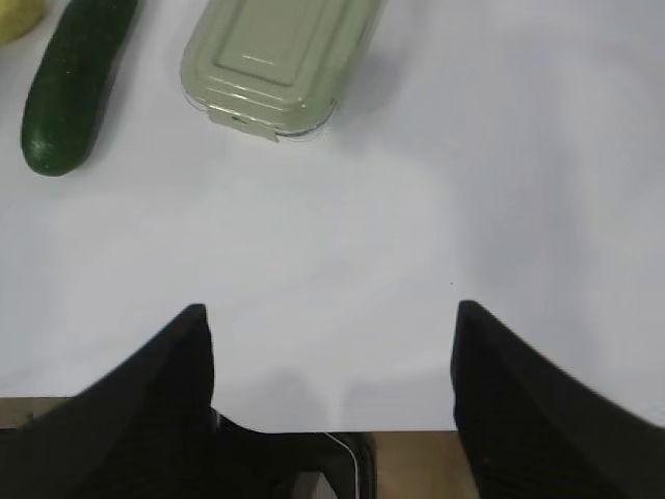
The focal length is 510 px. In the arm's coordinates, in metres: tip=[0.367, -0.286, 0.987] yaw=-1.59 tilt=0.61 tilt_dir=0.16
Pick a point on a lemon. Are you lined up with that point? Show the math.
Lemon: pixel (16, 16)
Spot straight below the gripper: (364, 325)
Offset right in the picture ≈ -0.256 m
Offset up in the picture ≈ 0.229 m
Picture right, in the arm's axes = (cos(yaw), sin(yaw)) = (cos(-1.59), sin(-1.59)) = (-0.019, -1.000)
Picture up, in the arm's axes = (-sin(yaw), cos(yaw)) = (1.000, -0.019)
Move = offset right * picture right + offset up * picture up = -0.256 * (-0.019, -1.000) + 0.229 * (1.000, -0.019) = (0.234, 0.252) m
New position = tip + move = (0.367, -0.286) + (0.234, 0.252) = (0.601, -0.034) m
Distance to move = sqrt(0.234^2 + 0.252^2) = 0.344 m
Lined up (within 0.02 m)? 0.344 >= 0.02, so no
